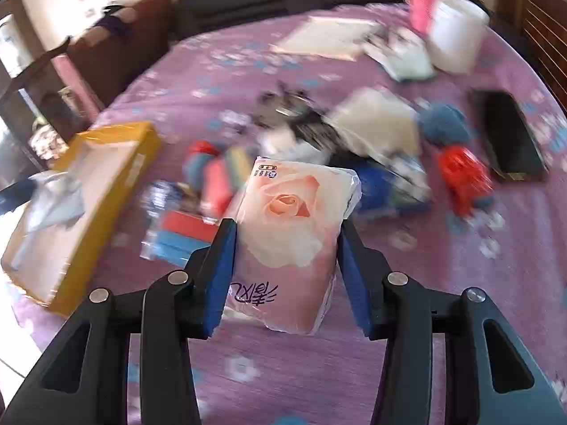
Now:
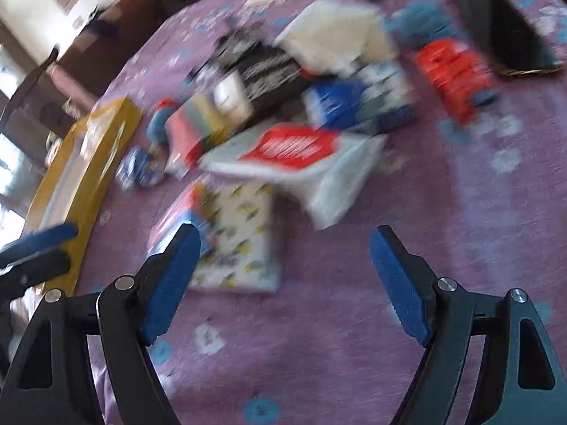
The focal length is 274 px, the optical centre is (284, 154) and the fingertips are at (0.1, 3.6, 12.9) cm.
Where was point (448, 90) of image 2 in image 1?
[458, 189]
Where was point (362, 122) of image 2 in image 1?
[388, 207]
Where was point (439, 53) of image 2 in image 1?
[455, 158]
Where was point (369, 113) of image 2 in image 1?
[395, 200]
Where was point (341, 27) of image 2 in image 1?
[384, 121]
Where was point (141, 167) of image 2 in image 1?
[169, 202]
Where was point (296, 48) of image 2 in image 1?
[343, 131]
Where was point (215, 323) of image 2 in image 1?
[249, 356]
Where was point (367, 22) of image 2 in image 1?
[405, 120]
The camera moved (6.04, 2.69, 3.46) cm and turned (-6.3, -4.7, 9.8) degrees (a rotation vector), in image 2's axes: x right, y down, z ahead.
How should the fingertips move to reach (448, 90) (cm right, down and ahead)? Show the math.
In image 1: (458, 189)
Lens distortion: too large to triangulate
Estimated depth ~ 15.5 cm
Right of the camera ~ 10.9 cm
Down from the camera ~ -4.3 cm
From the fingertips = (right, down, depth) - fingertips = (10.9, -4.3, 15.5) - (0.1, 3.6, 12.9) = (10.8, -7.9, 2.6) cm
If I closed now, would that point be between the fingertips? no
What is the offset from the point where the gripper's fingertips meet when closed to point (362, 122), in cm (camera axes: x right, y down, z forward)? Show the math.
In image 1: (388, 207)
Lens distortion: too large to triangulate
Estimated depth ~ 17.9 cm
Right of the camera ~ 5.3 cm
Down from the camera ~ -2.1 cm
From the fingertips = (right, down, depth) - fingertips = (5.3, -2.1, 17.9) - (0.1, 3.6, 12.9) = (5.2, -5.7, 5.0) cm
If I closed now, would that point be between the fingertips? no
